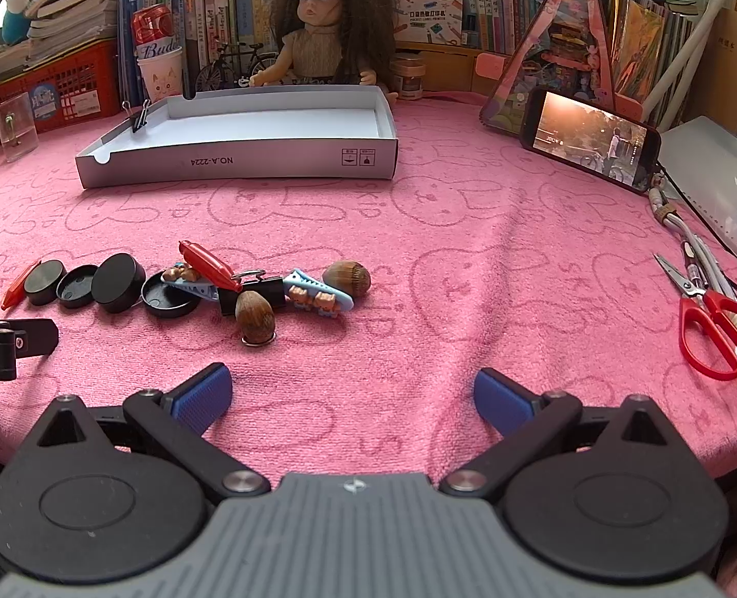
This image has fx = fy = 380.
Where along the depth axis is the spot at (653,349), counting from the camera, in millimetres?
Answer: The spot at (653,349) sits about 177 millimetres away.
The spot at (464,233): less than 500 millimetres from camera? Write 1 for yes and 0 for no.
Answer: 1
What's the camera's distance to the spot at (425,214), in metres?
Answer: That's 0.269 metres.
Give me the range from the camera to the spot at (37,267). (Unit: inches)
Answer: Approximately 7.3 inches.
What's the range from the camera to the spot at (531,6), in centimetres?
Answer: The depth is 48.3 centimetres.
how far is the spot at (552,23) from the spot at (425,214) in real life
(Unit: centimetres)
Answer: Just about 31.8 centimetres.
